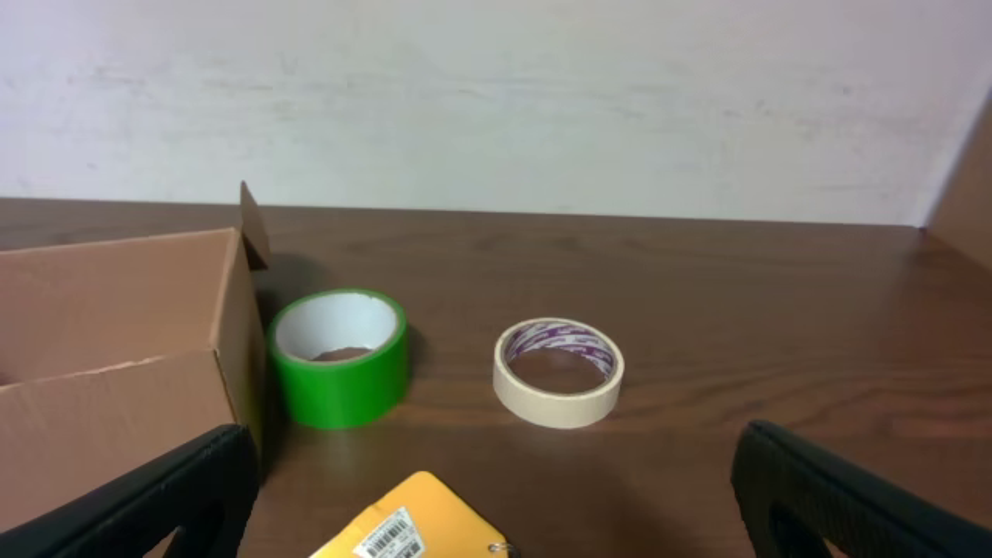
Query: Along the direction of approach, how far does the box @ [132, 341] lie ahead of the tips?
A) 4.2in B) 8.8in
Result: B
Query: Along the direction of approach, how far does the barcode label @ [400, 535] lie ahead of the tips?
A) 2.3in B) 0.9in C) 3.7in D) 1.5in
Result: C
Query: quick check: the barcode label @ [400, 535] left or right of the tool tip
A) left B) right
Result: A
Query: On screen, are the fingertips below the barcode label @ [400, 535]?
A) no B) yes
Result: A
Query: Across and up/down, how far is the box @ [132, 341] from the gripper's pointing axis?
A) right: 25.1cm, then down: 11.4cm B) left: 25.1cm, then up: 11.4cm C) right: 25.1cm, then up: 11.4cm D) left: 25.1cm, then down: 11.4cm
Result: D
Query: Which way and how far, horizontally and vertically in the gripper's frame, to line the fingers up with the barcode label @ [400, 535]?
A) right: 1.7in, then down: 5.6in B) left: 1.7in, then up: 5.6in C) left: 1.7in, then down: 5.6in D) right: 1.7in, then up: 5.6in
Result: C
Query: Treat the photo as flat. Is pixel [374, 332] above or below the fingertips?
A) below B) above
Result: B
